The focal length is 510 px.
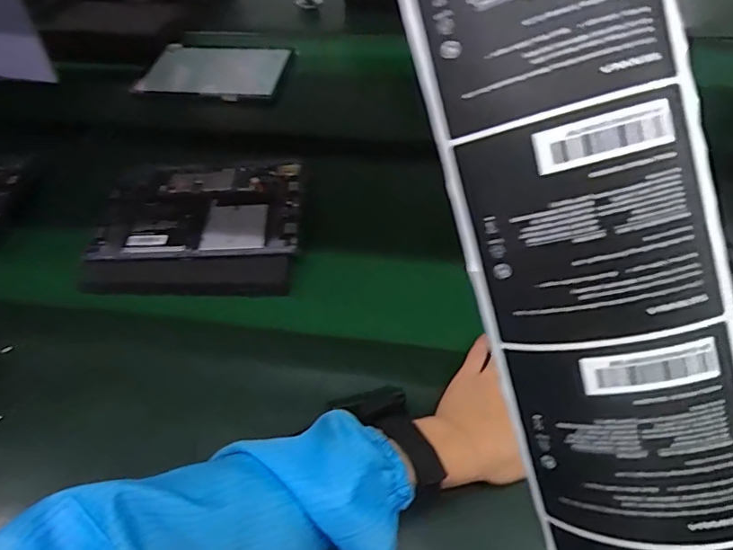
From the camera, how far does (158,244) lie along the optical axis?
0.588 metres

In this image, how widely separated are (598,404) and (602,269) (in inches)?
2.02

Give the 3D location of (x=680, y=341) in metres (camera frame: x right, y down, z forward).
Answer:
(0.108, 0.023, 0.186)

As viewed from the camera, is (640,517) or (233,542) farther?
(233,542)

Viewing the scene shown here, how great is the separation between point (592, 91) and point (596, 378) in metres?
0.101

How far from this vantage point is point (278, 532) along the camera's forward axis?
0.321m

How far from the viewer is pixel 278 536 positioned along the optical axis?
32.1 centimetres

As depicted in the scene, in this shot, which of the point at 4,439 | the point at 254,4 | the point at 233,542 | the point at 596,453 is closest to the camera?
the point at 596,453

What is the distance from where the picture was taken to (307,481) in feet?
1.101

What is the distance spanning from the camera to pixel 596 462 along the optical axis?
0.202 metres

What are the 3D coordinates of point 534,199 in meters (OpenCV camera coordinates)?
(0.058, -0.026, 0.184)

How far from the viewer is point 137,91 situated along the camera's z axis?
2.968ft

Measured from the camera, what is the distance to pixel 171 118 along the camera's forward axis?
85.0 cm

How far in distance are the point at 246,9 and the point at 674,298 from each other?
1276 mm

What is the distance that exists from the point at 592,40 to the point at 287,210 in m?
0.473

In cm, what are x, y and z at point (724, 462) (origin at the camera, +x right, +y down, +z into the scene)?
(12.6, 6.6, 19.1)

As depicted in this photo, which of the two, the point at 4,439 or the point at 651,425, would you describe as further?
the point at 4,439

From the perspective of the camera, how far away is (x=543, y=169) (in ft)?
0.592

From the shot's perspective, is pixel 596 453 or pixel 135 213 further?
pixel 135 213

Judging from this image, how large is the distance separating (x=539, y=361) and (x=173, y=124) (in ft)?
2.622

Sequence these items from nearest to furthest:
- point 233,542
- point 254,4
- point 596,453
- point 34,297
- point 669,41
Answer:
point 669,41 → point 596,453 → point 233,542 → point 34,297 → point 254,4

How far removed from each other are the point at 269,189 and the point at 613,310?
1.623ft

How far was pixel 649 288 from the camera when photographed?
0.600ft
